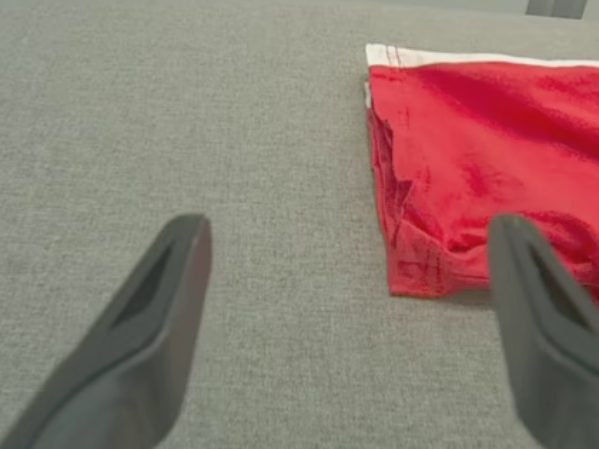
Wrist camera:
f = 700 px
**Question:** From the camera's point of view, is the spot at pixel (207,414) more than 51 centimeters away?
A) No
B) Yes
**Answer:** A

**Question:** How far is the spot at pixel (364,231) away from the spot at pixel (57,441)?
A) 22.4 centimeters
B) 13.2 centimeters
**Answer:** A

**Question:** Tell me the distance from the viewpoint to the spot at pixel (365,379).
A) 135.0 centimeters
B) 75.5 centimeters
C) 23.6 centimeters
D) 42.2 centimeters
**Answer:** C

